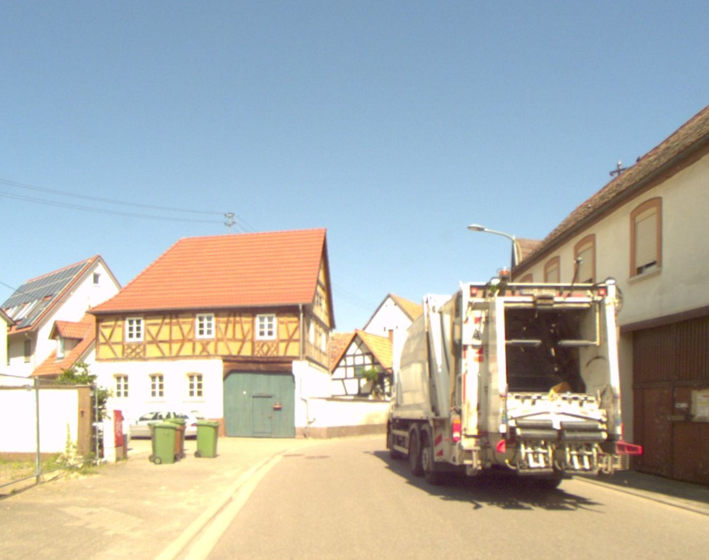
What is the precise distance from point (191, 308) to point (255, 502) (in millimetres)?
20570

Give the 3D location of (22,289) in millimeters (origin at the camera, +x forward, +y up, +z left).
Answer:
(48103, -615, 28135)

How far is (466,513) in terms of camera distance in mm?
8492

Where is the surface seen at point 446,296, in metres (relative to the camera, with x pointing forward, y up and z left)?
(10.91, -0.35, -1.53)

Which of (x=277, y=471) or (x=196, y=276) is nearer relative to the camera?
(x=277, y=471)

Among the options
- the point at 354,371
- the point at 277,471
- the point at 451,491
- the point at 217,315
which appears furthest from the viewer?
the point at 354,371

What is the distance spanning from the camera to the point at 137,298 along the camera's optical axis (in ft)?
100

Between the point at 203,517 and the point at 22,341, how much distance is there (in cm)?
3810

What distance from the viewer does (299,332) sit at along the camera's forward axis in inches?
1125

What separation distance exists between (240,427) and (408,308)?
58.9ft

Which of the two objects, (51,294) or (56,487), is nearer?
(56,487)

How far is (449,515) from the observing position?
332 inches

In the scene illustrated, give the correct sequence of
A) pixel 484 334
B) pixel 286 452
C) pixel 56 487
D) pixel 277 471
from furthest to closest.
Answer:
pixel 286 452, pixel 277 471, pixel 56 487, pixel 484 334

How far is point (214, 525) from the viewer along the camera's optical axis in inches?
312

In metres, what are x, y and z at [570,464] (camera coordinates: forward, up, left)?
(7.50, -2.33, -2.68)

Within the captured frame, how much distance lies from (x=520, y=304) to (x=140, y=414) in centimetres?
2517

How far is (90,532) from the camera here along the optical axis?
693 cm

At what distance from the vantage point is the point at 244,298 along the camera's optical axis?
2952 centimetres

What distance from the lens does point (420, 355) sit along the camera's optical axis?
40.7ft

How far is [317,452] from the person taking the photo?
2037 centimetres

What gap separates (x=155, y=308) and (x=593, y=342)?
942 inches

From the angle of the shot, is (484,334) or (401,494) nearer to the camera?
(484,334)

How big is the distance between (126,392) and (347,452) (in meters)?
14.6
